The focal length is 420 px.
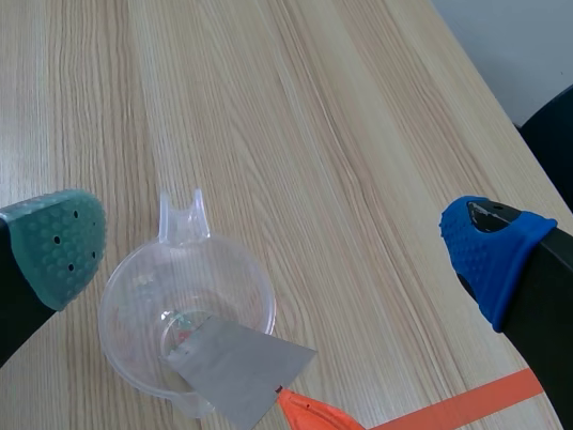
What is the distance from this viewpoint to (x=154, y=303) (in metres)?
0.321

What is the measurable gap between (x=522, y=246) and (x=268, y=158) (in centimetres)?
33.4

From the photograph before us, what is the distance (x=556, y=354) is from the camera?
76mm

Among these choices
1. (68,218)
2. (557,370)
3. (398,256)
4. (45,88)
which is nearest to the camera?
(557,370)

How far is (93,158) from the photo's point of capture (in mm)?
378

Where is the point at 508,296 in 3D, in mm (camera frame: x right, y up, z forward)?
(48, -18, 88)

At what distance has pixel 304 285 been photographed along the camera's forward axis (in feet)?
1.145

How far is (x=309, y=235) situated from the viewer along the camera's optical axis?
371mm

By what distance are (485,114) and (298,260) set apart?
0.297m

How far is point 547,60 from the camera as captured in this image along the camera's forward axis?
2.618 ft

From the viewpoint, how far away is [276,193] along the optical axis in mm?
387

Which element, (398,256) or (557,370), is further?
(398,256)

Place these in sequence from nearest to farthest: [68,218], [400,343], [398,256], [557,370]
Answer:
[557,370] < [68,218] < [400,343] < [398,256]

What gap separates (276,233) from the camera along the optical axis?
0.368m

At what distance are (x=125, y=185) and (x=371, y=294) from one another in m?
0.231

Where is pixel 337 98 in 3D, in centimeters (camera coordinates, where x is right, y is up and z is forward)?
(5.6, 12.8, 45.5)

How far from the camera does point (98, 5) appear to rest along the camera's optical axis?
471 mm

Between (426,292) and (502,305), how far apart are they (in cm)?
28.3

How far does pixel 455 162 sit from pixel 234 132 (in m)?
0.234

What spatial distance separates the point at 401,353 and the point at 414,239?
0.346ft

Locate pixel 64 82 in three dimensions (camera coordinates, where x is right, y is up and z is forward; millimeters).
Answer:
(-216, 129, 414)

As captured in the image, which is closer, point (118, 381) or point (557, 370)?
point (557, 370)

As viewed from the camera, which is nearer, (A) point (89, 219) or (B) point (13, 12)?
(A) point (89, 219)
